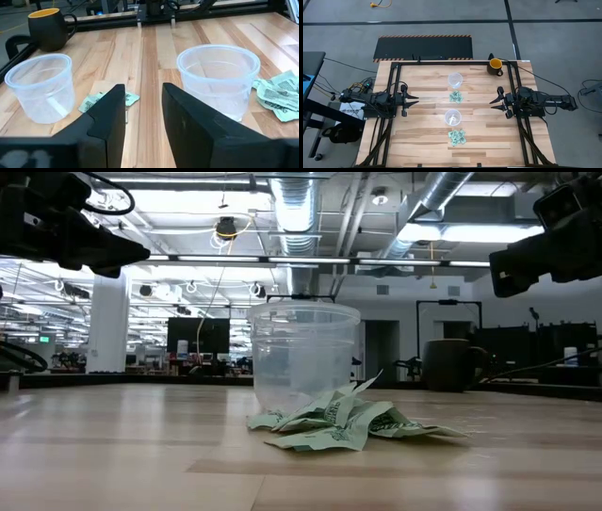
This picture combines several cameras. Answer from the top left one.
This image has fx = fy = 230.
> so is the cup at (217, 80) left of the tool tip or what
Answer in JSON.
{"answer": false}
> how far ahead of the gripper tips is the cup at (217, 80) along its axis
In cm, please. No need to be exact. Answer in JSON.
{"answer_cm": 15}
